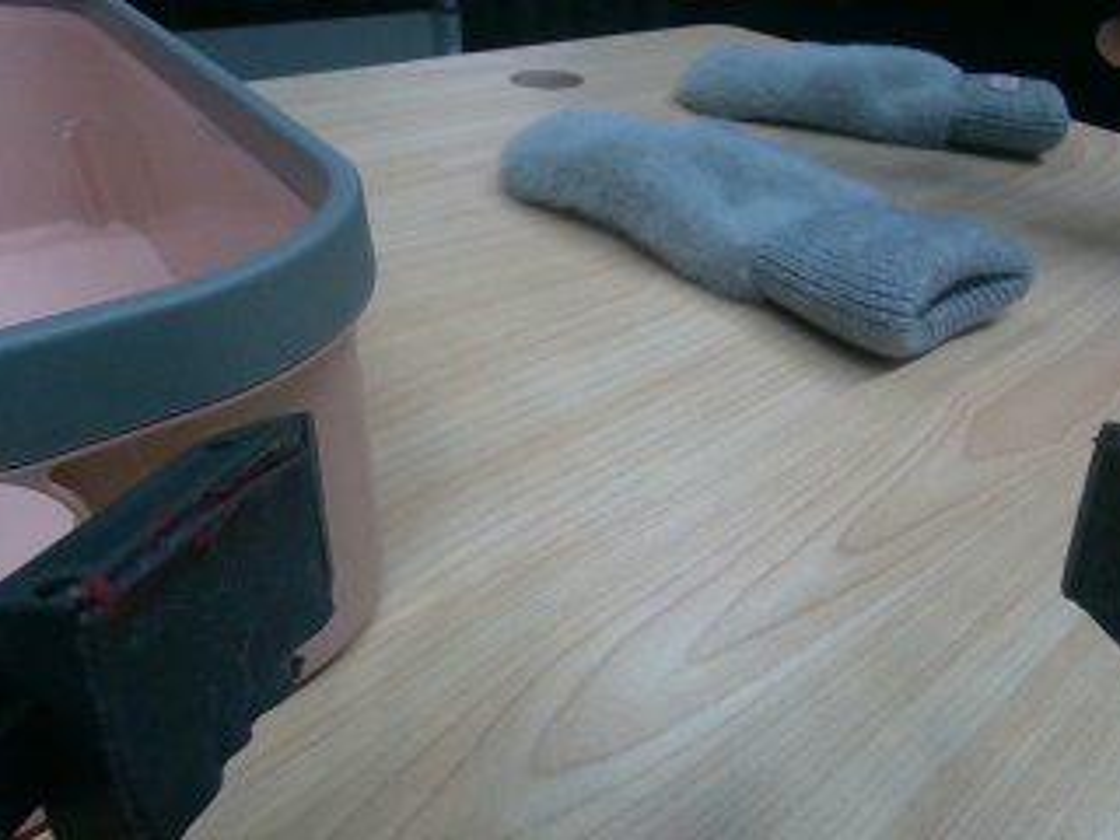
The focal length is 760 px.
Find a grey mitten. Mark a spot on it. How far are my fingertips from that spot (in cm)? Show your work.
Where the fingertips would meet: at (691, 471), depth ≈ 11.4 cm
Grey mitten: at (757, 222), depth ≈ 27.6 cm
Ahead = object depth - fingertip depth = 27.6 - 11.4 = 16.2 cm
Right of the fingertips ≈ 3.8 cm
Down from the fingertips ≈ -8.0 cm
Straight-line distance = sqrt(ahead^2 + right^2 + down^2) = sqrt(16.2^2 + 3.8^2 + (-8.0)^2) = 18.5 cm
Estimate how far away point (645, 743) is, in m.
0.14
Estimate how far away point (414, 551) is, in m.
0.18
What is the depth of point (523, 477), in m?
0.20
